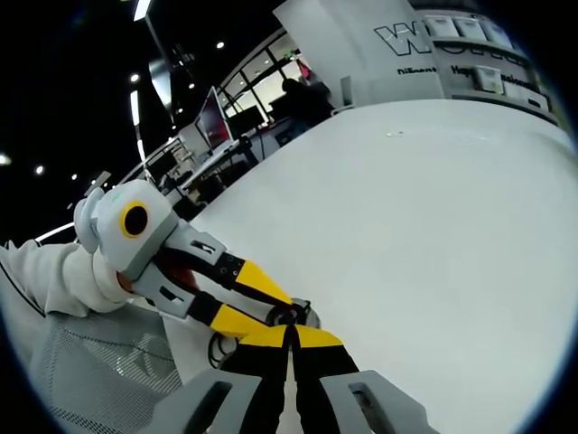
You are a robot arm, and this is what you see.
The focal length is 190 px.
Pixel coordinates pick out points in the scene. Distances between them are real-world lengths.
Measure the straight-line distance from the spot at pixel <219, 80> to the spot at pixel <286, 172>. 414.5 centimetres
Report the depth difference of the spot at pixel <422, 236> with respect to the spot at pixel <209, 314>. 3.3 centimetres
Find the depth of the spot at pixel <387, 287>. 13.7 centimetres
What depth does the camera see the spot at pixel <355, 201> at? 24.3 centimetres
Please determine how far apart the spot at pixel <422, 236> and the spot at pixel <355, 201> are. 10.8 centimetres
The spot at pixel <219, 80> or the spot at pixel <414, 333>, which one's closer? the spot at pixel <414, 333>
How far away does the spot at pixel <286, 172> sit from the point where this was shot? 45.1 centimetres
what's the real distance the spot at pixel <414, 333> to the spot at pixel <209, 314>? 14.7 centimetres
